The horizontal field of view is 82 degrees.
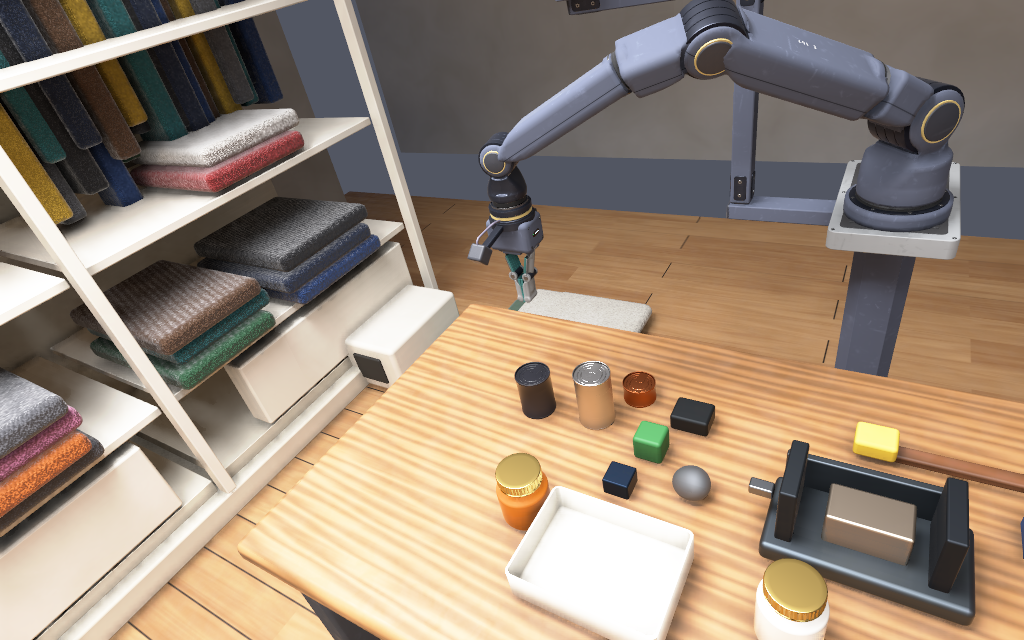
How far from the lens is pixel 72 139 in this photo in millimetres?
1664

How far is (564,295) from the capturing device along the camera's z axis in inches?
98.75

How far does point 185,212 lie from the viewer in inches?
66.65

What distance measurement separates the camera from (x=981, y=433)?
2.752 ft

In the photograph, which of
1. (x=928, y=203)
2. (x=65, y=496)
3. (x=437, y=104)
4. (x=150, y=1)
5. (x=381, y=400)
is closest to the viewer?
(x=928, y=203)

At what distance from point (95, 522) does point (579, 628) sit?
150.5cm

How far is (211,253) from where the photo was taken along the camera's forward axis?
212.5 centimetres

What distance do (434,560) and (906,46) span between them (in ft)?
10.463

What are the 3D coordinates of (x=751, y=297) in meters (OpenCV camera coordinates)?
(0.965, -0.091, 2.374)

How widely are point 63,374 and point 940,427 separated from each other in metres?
2.377

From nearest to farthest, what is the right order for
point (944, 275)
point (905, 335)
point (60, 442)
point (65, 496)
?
point (60, 442)
point (65, 496)
point (905, 335)
point (944, 275)

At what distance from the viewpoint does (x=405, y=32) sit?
161.13 inches

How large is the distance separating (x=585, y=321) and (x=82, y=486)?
168.3 cm

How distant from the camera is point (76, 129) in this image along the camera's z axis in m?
1.649

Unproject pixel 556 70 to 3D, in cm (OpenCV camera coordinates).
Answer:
(27.9, -156.7, 369.8)

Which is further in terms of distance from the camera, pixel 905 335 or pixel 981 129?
pixel 981 129

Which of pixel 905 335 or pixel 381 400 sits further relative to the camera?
pixel 905 335

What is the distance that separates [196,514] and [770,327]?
2.074 metres

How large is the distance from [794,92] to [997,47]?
2.795 m

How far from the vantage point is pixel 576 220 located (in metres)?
3.214

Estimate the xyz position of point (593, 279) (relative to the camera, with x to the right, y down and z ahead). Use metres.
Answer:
(0.374, -0.186, 2.699)

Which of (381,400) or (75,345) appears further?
(75,345)

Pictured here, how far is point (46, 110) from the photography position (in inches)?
63.11
